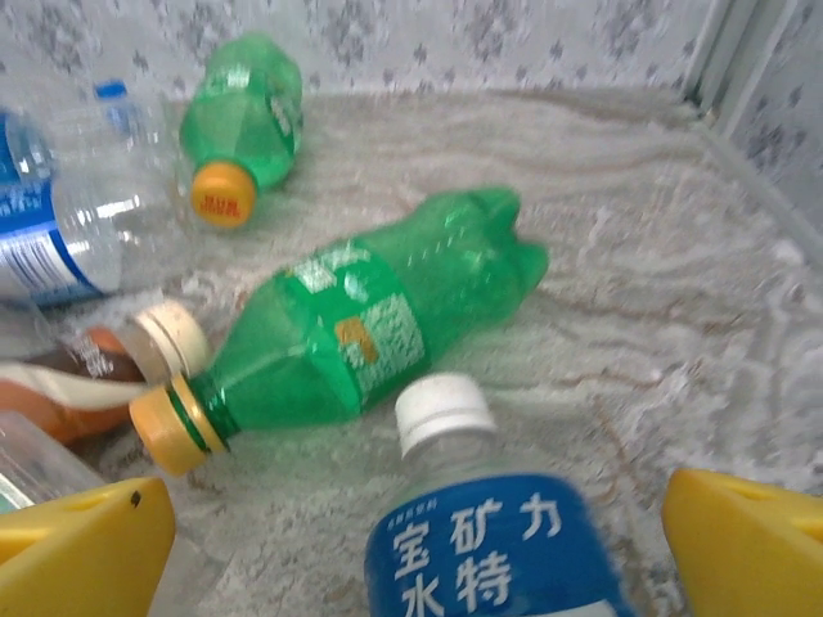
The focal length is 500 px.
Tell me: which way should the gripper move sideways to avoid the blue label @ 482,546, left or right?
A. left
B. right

A. left

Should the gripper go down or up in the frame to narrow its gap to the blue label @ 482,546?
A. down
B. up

A. down

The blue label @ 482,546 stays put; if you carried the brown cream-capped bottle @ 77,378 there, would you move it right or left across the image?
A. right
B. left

A. right

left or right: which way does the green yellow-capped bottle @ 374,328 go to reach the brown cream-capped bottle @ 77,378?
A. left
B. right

A. left

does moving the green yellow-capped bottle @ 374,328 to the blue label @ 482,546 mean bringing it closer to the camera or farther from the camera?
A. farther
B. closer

B. closer

